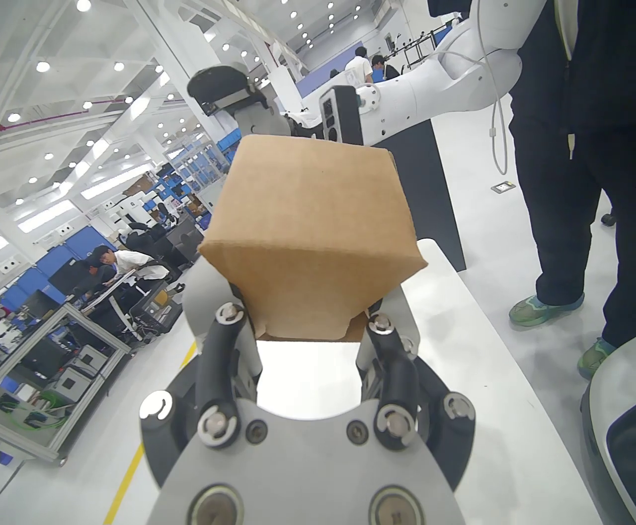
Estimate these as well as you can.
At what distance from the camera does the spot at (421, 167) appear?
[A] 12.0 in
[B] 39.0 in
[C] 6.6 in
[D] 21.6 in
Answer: B
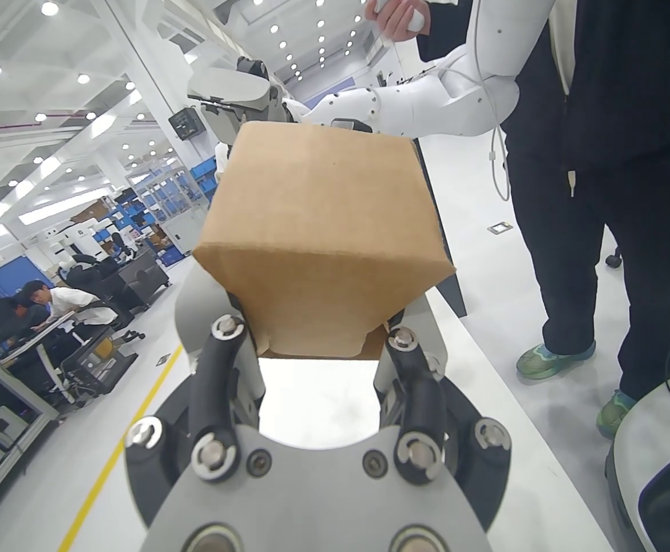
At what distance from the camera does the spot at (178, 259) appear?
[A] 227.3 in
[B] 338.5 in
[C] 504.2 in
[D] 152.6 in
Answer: A
